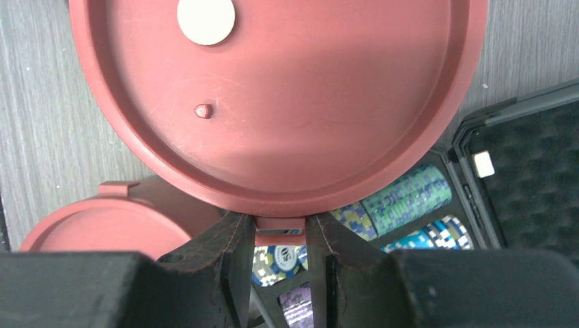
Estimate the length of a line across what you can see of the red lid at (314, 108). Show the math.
True size ≈ 13.1 cm
Opposite edges: (101, 108), (457, 108)
Size in pixels = 457 − 101 = 356 px
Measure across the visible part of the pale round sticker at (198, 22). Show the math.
True size ≈ 2.0 cm
Opposite edges: (178, 22), (233, 22)
Size in pixels = 233 − 178 = 55 px
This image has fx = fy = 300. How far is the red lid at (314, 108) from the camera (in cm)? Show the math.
Distance = focal length × true size / size in pixels = 300 × 13.1 / 356 = 11.0 cm
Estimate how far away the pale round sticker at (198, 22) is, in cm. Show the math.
Distance = focal length × true size / size in pixels = 300 × 2.0 / 55 = 10.9 cm
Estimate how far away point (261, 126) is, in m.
0.116
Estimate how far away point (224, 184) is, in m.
0.118
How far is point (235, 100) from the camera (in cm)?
11.5
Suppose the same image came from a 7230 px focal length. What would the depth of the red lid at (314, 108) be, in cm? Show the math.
Distance = focal length × true size / size in pixels = 7230 × 13.1 / 356 = 266.0 cm
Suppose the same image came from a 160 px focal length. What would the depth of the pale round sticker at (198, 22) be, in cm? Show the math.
Distance = focal length × true size / size in pixels = 160 × 2.0 / 55 = 5.8 cm
